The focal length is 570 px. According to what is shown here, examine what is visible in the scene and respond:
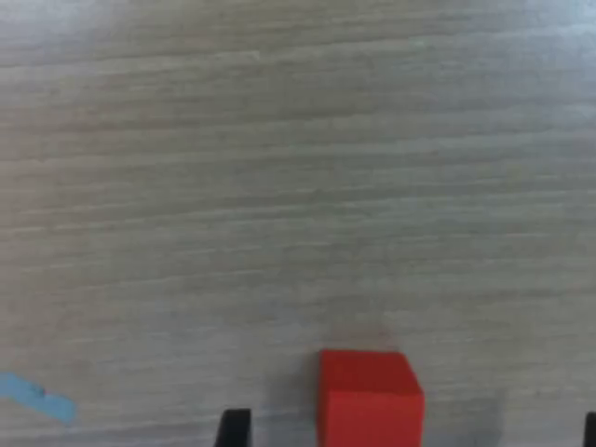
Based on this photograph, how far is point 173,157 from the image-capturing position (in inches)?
6.14

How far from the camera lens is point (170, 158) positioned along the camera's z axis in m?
0.156

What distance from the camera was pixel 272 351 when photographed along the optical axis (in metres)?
0.169

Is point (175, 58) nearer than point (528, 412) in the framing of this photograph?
Yes

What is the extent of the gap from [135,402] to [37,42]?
0.341 feet

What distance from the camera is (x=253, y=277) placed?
16.4 centimetres

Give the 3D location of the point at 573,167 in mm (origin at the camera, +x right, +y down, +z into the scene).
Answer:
(77, -16, 161)

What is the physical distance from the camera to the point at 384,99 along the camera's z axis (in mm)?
155

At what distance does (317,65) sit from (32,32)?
0.074 m

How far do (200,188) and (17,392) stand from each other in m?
0.081

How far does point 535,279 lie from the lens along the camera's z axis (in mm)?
167

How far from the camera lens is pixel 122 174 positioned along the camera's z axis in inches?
6.15

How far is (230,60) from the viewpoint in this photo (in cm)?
15.1

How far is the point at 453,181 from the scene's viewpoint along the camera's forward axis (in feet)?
0.526

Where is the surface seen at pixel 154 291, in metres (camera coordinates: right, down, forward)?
(-0.041, 0.019, 0.163)

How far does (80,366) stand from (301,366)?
0.211ft

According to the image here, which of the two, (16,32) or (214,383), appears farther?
(214,383)

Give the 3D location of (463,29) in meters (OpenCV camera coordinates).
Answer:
(0.044, -0.052, 0.152)

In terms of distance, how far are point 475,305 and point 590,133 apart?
5.8cm
